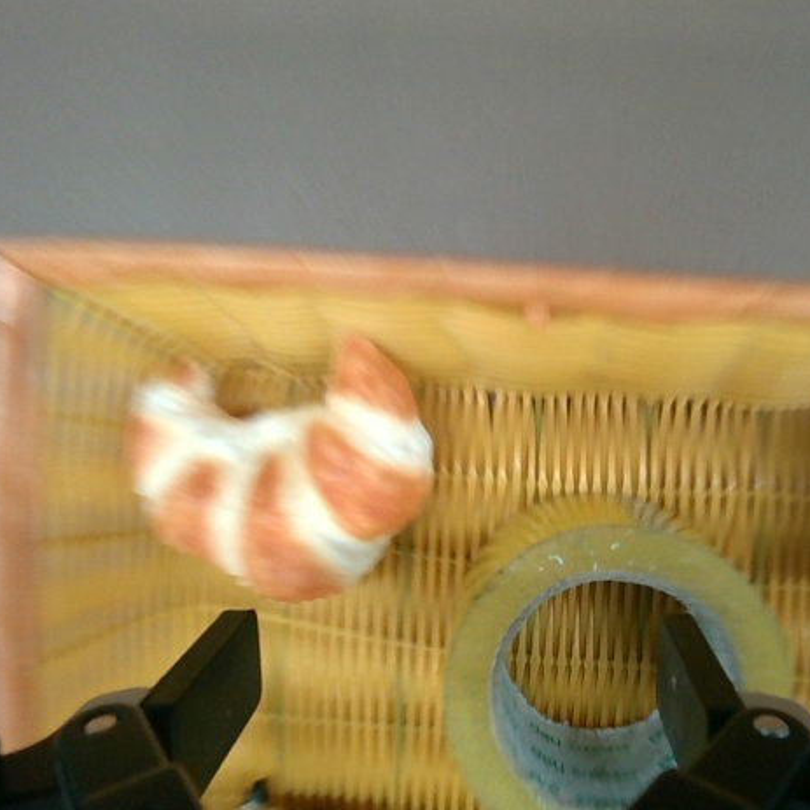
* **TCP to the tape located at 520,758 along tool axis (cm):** 5
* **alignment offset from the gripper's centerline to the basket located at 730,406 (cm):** right 10; up 5
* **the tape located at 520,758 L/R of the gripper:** right
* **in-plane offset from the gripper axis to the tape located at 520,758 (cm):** right 2; down 6
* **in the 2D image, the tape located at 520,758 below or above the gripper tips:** below
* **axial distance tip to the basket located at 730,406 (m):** 0.09
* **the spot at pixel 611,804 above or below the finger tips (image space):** below
